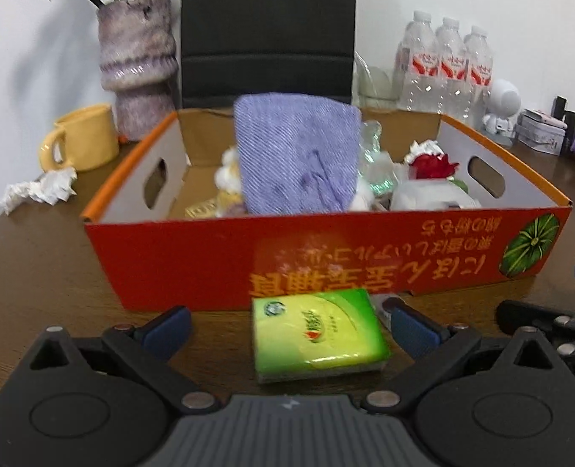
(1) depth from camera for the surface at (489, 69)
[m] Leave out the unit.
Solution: 0.453
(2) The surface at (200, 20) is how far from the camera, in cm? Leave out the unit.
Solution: 36.4
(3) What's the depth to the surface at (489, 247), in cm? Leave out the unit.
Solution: 17.7
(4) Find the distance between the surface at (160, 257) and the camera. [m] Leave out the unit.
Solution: 0.157
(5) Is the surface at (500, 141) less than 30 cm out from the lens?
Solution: No.
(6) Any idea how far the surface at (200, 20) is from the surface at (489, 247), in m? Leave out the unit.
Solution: 0.445
